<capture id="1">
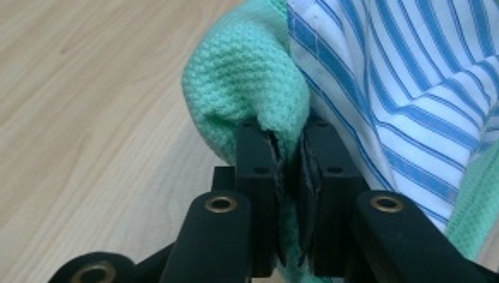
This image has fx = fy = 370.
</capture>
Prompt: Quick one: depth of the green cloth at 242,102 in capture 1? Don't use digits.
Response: One hundred six millimetres.

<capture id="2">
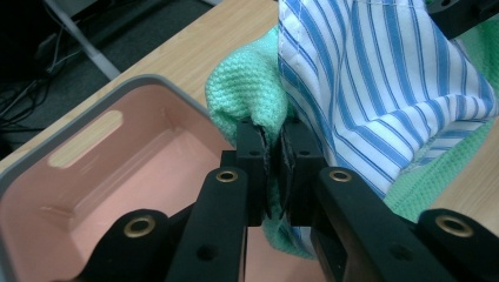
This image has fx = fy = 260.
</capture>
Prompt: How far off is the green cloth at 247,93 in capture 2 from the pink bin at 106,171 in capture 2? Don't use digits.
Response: Two hundred sixty-five millimetres.

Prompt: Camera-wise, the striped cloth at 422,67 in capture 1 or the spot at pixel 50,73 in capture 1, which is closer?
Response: The striped cloth at 422,67 in capture 1.

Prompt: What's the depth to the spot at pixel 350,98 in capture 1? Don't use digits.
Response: One hundred one millimetres.

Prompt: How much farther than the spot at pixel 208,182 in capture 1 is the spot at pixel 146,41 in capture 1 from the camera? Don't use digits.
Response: Fifty-four millimetres.

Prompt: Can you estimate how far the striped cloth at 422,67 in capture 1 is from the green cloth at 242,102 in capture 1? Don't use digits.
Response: Sixty-five millimetres.

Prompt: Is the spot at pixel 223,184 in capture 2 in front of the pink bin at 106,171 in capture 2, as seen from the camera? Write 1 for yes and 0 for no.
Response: 1

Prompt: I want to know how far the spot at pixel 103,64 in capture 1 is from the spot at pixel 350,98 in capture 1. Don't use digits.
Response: Two hundred seven millimetres.

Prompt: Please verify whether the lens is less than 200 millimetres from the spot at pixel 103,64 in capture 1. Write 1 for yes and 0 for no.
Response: 0

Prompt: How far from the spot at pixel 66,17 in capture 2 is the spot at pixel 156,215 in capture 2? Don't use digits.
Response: One thousand seven hundred thirty-nine millimetres.

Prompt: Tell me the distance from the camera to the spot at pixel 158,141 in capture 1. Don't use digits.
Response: Two hundred twenty-seven millimetres.

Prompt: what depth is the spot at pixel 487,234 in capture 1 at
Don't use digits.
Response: One hundred eighty-seven millimetres.

